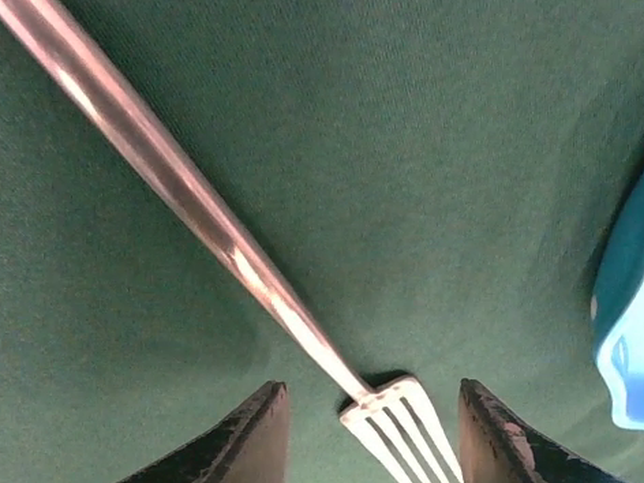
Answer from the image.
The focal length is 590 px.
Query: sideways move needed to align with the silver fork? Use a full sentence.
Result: The left-right offset of the silver fork with respect to the end effector is 38 mm to the left.
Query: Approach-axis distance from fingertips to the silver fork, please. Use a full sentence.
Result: Along the gripper's pointing direction, the silver fork lies ahead of the fingertips by 5 mm.
